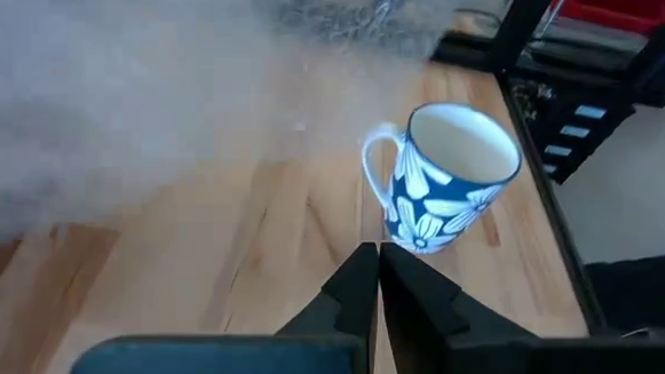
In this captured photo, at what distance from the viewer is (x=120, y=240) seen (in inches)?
11.32

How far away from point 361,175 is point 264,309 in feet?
0.54

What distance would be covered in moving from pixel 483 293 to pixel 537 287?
55 millimetres

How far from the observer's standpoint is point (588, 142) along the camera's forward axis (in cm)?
62.0

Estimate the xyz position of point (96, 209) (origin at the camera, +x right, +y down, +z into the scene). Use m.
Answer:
(-0.189, 0.019, 0.301)

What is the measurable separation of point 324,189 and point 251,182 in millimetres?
68

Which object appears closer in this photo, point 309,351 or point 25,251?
point 309,351

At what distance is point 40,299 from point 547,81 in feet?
2.15

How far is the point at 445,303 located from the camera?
67 mm

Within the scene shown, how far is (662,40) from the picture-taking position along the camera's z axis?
1.694 feet

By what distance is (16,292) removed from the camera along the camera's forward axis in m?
0.25

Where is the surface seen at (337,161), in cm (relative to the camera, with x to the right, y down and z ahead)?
(0.5, -2.6, 38.2)

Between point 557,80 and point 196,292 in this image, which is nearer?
point 196,292

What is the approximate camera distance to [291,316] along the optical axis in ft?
0.89

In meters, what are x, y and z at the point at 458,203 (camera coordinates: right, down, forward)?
(0.089, 0.011, 0.260)

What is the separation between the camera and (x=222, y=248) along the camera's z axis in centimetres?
29.7

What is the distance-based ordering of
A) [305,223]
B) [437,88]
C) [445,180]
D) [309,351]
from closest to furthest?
[309,351] < [445,180] < [305,223] < [437,88]

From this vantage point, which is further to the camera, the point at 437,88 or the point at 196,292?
the point at 437,88

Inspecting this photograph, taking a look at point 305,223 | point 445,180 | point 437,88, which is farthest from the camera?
point 437,88

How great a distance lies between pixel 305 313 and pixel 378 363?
0.740ft

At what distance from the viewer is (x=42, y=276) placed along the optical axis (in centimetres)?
26.1

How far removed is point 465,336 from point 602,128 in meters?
0.70

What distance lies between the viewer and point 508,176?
247 mm
